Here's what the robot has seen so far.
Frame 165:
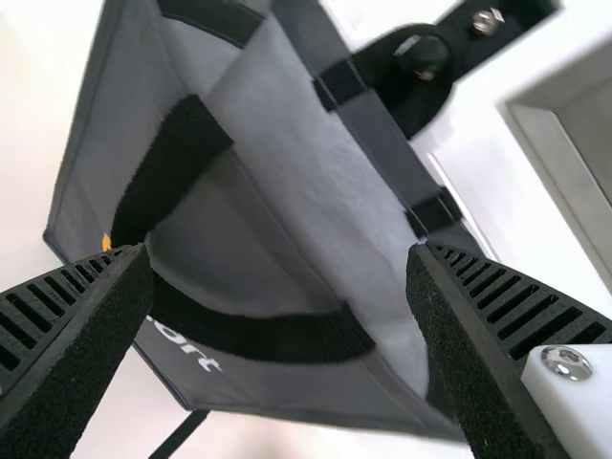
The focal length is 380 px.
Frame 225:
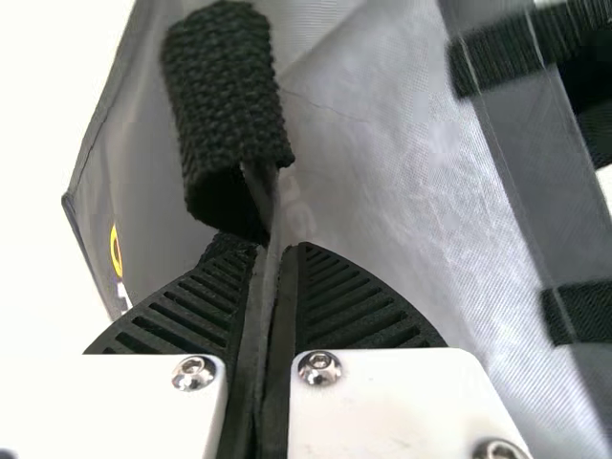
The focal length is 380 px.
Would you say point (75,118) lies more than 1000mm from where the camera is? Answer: no
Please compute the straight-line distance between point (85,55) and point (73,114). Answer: 79mm
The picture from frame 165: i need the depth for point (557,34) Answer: 327mm
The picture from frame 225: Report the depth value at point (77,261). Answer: 389mm
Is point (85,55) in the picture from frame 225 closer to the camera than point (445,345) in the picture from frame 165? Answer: no
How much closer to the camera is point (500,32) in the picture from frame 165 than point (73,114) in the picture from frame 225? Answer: 199mm
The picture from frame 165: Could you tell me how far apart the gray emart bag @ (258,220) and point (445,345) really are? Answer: 109mm
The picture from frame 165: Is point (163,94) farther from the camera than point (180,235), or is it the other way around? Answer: point (180,235)
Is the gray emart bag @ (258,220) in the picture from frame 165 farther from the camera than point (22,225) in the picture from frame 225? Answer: no
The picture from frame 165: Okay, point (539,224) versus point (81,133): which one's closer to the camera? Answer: point (81,133)
